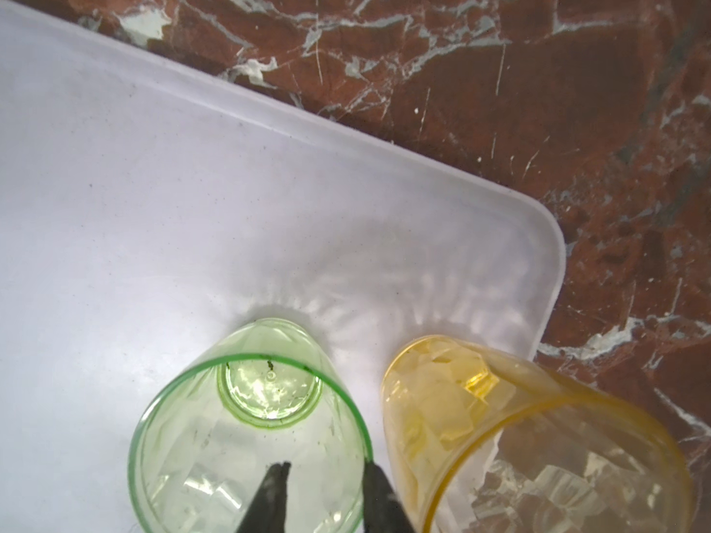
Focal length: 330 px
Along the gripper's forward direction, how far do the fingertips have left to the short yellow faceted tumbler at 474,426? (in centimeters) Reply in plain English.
Along the gripper's pointing direction, the short yellow faceted tumbler at 474,426 lies ahead of the fingertips by 0.6 cm.

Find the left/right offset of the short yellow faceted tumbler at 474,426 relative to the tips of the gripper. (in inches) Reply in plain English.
To be in line with the short yellow faceted tumbler at 474,426, the fingertips should slide 1.7 in right.

